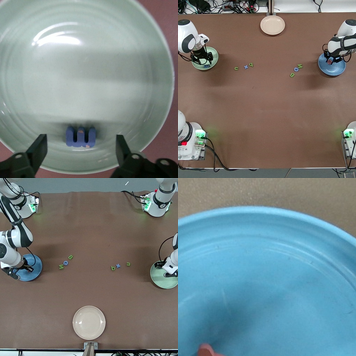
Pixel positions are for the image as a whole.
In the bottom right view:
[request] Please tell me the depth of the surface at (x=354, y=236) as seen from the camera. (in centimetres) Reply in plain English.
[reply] Relative to the camera, the surface at (x=354, y=236) sits at a depth of 17.0 cm.
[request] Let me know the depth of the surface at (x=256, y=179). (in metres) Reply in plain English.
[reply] The surface at (x=256, y=179) appears at a camera distance of 0.157 m.
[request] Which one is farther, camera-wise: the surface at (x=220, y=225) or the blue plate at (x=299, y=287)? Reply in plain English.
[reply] Out of the surface at (x=220, y=225) and the blue plate at (x=299, y=287), the one further from the camera is the blue plate at (x=299, y=287).
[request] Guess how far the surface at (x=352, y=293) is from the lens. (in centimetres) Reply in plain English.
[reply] Measured from the camera, the surface at (x=352, y=293) is 16.4 cm away.
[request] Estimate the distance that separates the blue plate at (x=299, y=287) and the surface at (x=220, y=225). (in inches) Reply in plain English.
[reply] The estimated distance from the surface at (x=220, y=225) to the blue plate at (x=299, y=287) is 2.3 in.
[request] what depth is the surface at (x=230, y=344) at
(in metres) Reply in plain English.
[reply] The distance from the camera to the surface at (x=230, y=344) is 0.162 m.
